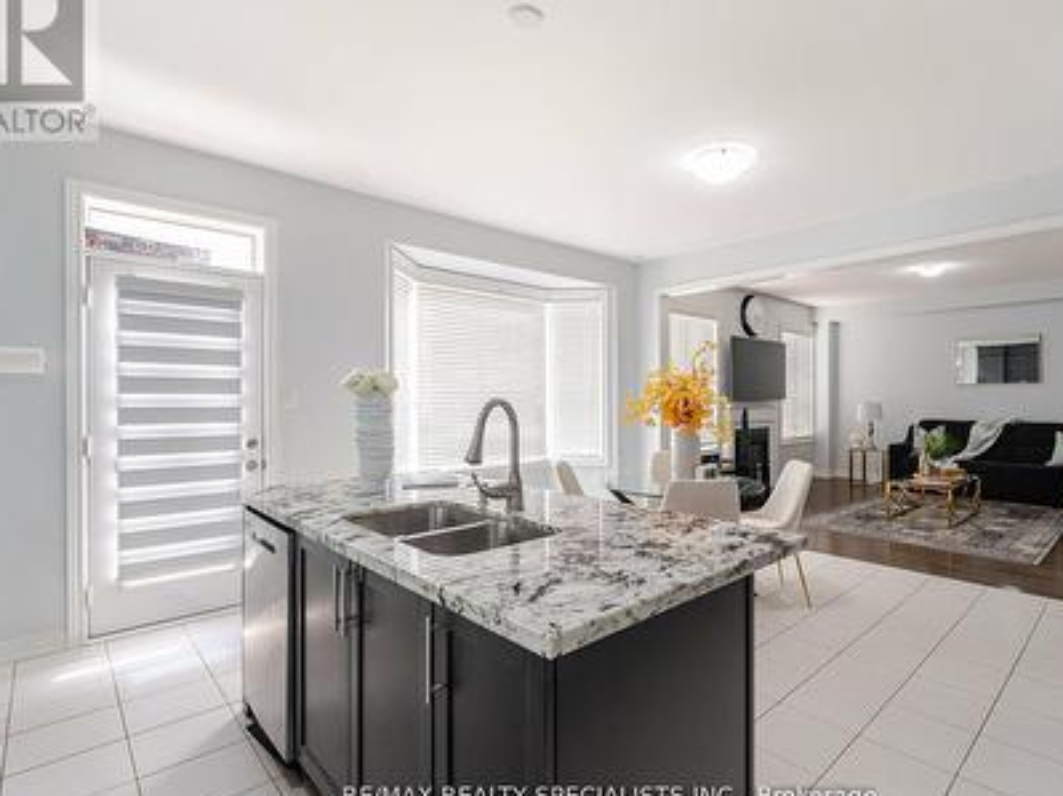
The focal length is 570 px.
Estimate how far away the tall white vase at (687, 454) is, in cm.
353.7
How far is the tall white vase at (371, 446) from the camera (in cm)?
241.4
